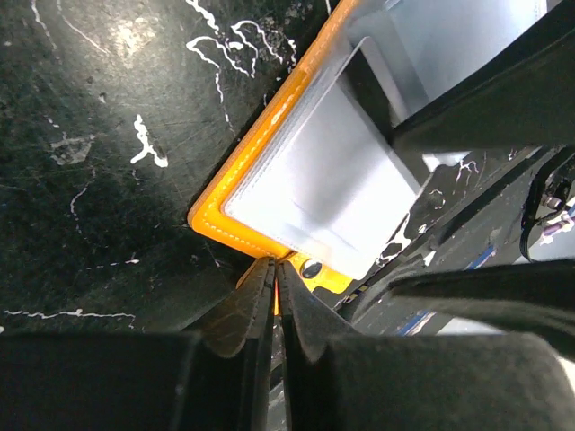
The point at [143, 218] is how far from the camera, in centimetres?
Approximately 11.0 centimetres
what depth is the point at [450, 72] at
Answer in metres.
Approximately 0.153 metres
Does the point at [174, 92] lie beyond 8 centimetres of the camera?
Yes
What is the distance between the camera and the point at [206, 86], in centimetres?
Approximately 10.2 centimetres
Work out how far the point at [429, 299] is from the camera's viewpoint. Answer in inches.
Approximately 4.3 inches
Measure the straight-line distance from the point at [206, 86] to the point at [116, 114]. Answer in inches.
Approximately 1.0 inches
